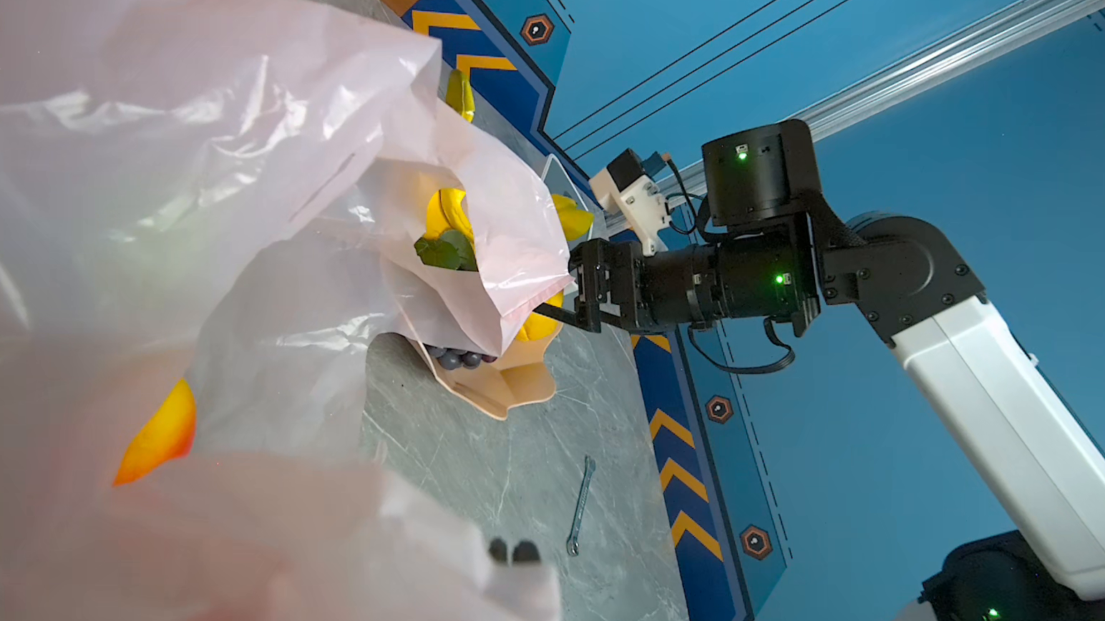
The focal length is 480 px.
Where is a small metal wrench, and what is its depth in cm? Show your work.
Pixel: (590, 466)
Opposite edges: (570, 555), (590, 457)
Span in the image = √((590 - 570)² + (555 - 457)²) = 100 px
Physical span ≈ 12.0 cm
Distance from the camera = focal length · physical span / span in the image = 480 · 12.0 / 100 = 57.6 cm
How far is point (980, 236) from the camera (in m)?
0.68
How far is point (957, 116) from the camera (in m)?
0.73
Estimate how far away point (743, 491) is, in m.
0.77
